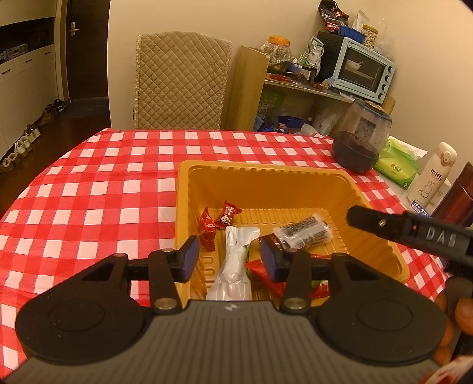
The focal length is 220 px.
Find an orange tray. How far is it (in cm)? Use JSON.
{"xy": [271, 195], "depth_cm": 32.5}
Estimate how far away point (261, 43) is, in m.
1.026
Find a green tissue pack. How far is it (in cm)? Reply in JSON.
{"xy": [395, 163], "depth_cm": 47.9}
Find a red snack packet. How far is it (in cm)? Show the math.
Pixel: (229, 211)
Edge pixels: (220, 229), (233, 205)
Apparent span = √((233 − 220)² + (229 − 205)²) = 27 px
Real span ≈ 3.7 cm
Distance = focal length × real span / apparent span = 220 × 3.7 / 27 = 30.1 cm
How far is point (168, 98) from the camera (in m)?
0.922
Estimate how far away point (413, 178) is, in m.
0.450
